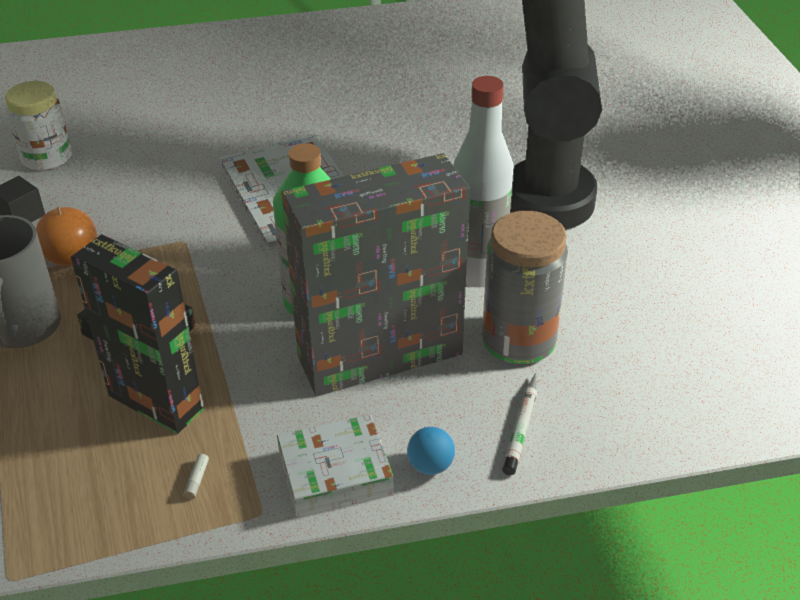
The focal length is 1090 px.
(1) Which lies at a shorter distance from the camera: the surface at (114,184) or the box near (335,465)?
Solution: That would be the box near (335,465).
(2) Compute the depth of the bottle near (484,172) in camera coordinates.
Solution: About 106.7 cm from the camera.
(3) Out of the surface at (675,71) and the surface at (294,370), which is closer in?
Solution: The surface at (294,370).
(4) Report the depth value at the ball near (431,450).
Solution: Estimated at 94.9 cm.
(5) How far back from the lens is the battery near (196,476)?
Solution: About 96.4 cm.
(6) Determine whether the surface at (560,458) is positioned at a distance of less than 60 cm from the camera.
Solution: no
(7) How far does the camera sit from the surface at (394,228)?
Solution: The camera is 94.7 cm from the surface at (394,228).
